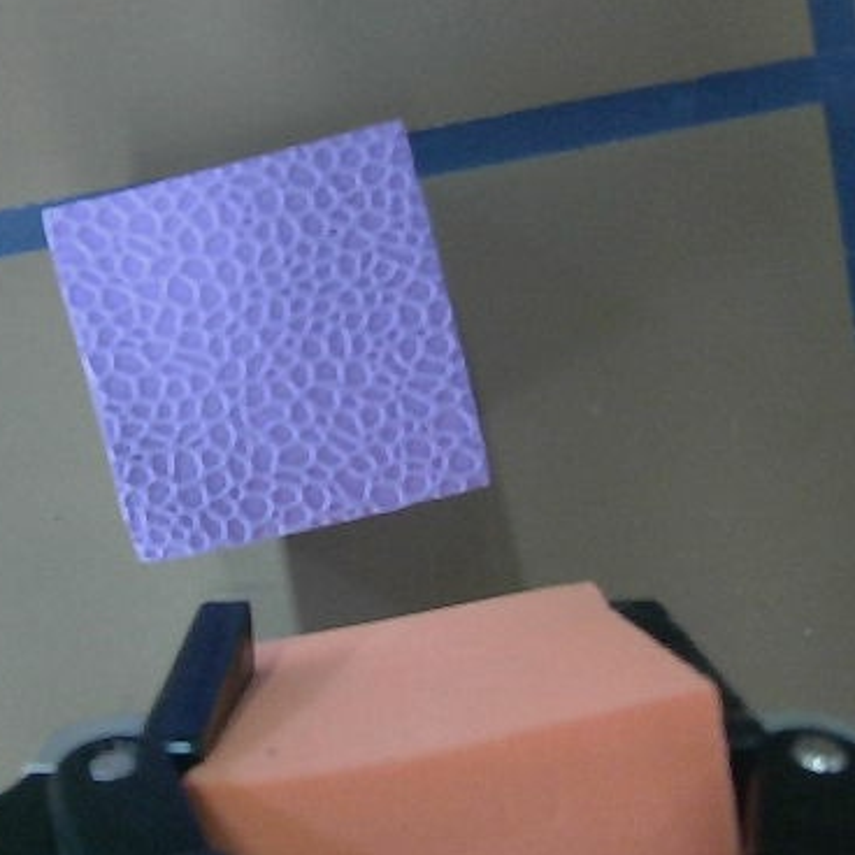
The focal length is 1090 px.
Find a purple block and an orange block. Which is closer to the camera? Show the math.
Purple block: pixel (261, 319), depth ≈ 16.8 cm
Orange block: pixel (493, 772), depth ≈ 10.4 cm
Compare the depths: 10.4 < 16.8
Closer: orange block
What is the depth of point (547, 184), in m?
0.229
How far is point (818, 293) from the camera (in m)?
0.231
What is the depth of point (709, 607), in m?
0.238
